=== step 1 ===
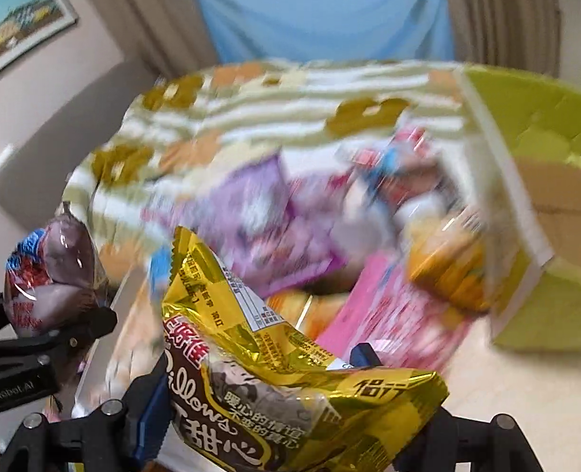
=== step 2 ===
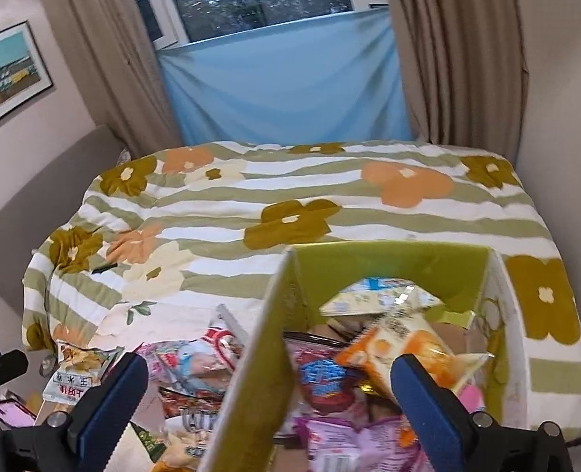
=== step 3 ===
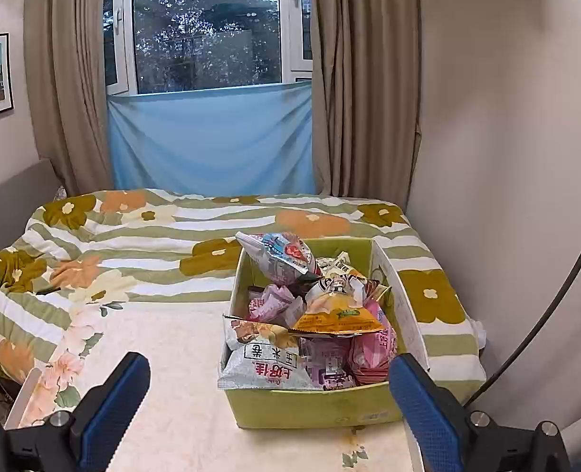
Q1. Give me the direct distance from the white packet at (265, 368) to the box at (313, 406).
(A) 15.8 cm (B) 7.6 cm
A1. (B) 7.6 cm

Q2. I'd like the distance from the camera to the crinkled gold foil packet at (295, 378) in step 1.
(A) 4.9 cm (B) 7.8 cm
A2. (B) 7.8 cm

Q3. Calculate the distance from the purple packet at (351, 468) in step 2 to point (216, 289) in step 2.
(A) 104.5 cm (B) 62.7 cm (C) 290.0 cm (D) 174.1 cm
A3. (B) 62.7 cm

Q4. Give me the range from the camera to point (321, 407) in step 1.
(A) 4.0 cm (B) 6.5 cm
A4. (B) 6.5 cm

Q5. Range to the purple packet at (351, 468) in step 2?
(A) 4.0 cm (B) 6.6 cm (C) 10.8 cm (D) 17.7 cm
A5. (D) 17.7 cm

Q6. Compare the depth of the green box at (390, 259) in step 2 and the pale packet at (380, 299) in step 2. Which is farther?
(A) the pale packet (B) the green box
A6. (B) the green box

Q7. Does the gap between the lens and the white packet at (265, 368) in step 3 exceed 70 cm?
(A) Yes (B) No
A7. (B) No

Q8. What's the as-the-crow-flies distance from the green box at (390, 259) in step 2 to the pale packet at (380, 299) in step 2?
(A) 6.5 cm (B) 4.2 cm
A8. (A) 6.5 cm

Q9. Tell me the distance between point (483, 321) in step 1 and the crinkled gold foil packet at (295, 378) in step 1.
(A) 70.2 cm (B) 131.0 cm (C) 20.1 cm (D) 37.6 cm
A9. (C) 20.1 cm

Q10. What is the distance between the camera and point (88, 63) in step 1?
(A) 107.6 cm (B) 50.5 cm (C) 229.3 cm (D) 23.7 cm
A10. (A) 107.6 cm

